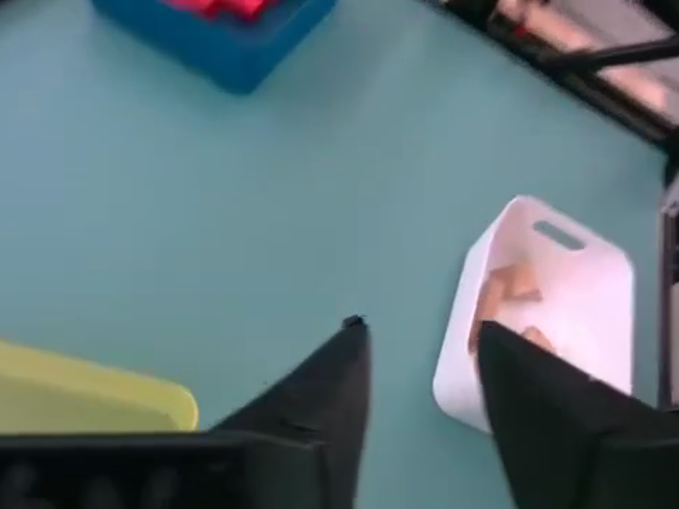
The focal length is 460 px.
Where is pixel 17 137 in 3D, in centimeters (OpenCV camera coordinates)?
(-23.4, -8.5, 35.8)

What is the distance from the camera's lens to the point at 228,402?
1.065 ft

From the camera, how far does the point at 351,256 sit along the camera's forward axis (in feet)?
1.309

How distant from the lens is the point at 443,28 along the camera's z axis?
1.848 feet

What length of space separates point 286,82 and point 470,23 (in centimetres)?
29.5

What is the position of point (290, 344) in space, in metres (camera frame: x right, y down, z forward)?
(-0.036, 0.069, 0.353)

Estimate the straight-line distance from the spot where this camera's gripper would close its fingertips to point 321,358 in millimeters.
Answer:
34

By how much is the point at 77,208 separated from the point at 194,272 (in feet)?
0.307

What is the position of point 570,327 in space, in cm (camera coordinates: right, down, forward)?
(23.1, 7.3, 43.4)

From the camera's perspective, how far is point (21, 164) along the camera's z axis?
0.351 meters

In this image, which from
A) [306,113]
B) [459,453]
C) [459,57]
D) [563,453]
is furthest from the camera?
[459,57]

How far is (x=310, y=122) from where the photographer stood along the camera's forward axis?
0.444 m

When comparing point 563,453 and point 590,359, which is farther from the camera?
point 590,359

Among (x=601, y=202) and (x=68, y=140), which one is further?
(x=601, y=202)

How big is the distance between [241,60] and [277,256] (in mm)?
183

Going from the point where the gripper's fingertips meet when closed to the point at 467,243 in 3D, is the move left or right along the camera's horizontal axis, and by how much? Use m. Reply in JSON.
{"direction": "right", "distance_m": 0.106}

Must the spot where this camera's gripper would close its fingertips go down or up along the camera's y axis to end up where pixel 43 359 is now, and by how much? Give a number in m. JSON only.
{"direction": "down", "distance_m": 0.040}

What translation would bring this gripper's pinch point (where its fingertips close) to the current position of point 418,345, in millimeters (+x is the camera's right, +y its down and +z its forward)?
(46, 57, 276)

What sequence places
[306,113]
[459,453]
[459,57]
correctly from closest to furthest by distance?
[459,453] → [306,113] → [459,57]

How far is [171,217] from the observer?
1.205 feet

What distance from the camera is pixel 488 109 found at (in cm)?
53.1

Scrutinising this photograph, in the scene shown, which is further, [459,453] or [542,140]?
[542,140]

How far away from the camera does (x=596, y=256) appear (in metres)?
0.450

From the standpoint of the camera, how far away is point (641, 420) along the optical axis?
0.057 m

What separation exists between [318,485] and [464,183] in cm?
44.9

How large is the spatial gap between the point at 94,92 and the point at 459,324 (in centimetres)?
35.1

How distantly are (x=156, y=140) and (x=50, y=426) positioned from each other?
221mm
